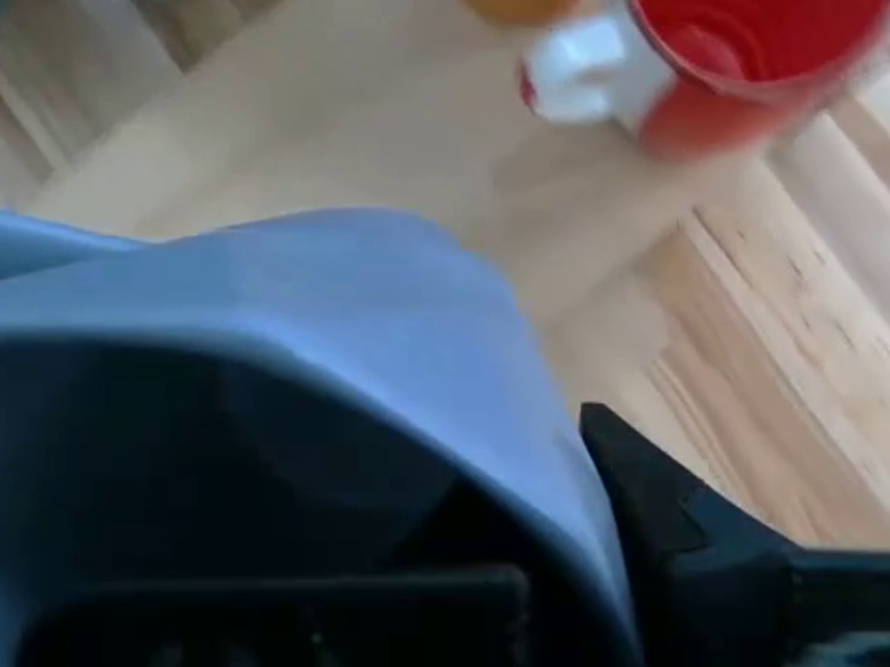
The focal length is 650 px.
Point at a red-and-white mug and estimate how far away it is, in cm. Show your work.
Location: (665, 56)
Opposite edges: (525, 60), (859, 60)
Apparent size = 859 - 525 = 334 px
True size ≈ 10.2 cm
Distance = focal length × true size / apparent size = 650 × 10.2 / 334 = 19.9 cm
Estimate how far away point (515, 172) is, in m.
0.299
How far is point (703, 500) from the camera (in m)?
0.072
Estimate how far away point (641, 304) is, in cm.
34.1
